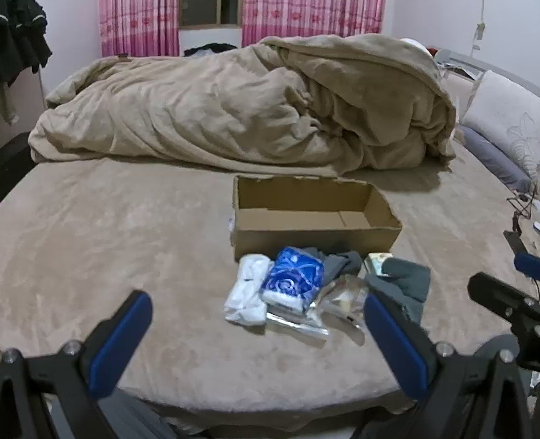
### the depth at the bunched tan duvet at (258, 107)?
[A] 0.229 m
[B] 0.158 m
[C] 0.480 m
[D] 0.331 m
C

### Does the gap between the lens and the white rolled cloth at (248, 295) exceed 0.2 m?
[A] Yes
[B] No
A

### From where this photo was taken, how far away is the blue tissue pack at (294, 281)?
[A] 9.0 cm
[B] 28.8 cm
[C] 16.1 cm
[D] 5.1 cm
B

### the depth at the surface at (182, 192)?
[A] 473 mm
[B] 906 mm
A

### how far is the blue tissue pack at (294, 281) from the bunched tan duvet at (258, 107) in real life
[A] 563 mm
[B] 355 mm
B

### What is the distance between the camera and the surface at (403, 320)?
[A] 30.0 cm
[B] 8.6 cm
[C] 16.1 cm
B

